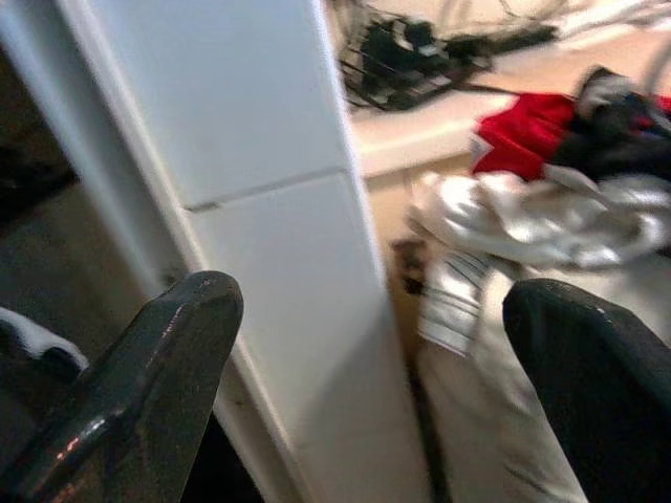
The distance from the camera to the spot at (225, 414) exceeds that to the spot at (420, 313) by 9 cm.
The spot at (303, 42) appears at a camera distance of 26 cm.
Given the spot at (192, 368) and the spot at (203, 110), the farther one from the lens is the spot at (203, 110).
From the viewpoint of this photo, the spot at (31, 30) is 23 cm away.
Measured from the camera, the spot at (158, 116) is 27 cm away.
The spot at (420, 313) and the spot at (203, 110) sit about 20 cm from each other.
